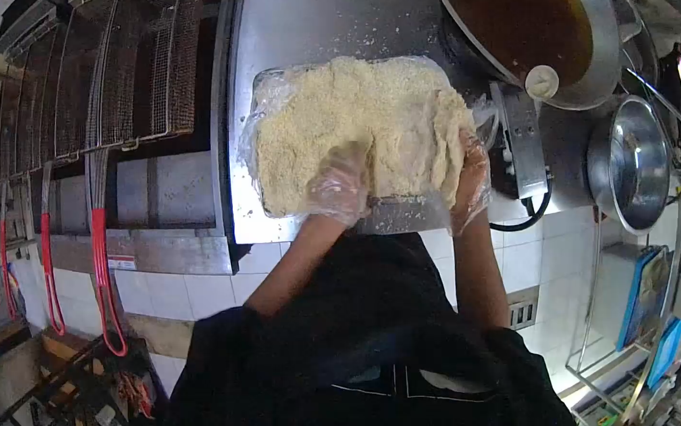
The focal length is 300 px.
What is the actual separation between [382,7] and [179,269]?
70.4cm

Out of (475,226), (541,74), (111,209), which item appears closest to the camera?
(541,74)

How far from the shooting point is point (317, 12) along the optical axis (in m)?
0.524

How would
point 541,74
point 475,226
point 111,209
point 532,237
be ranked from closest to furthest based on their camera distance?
point 541,74
point 475,226
point 111,209
point 532,237

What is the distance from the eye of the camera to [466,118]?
35.5 centimetres

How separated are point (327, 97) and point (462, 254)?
13.85 inches

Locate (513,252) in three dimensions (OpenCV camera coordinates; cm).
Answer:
(95.9, 24.2, 145.1)

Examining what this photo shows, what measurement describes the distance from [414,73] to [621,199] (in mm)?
749

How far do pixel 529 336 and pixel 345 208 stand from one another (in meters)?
1.780

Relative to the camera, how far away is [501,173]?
1.911 ft

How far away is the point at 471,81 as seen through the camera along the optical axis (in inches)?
21.70

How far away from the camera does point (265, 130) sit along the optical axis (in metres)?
0.503

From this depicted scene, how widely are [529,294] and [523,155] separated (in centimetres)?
139.0

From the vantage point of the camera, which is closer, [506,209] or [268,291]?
[268,291]

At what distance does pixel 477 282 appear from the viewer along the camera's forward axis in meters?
0.409

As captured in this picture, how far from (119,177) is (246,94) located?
1.365ft

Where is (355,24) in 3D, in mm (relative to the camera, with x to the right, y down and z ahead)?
(22, -392, 532)

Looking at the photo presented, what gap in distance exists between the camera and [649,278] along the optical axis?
3.318 ft

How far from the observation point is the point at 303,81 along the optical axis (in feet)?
1.607

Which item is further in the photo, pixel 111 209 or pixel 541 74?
pixel 111 209

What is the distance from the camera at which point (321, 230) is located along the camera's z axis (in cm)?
43.2

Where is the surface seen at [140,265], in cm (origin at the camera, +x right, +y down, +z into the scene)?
(-45.2, 12.7, 55.0)

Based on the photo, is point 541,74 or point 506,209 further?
point 506,209
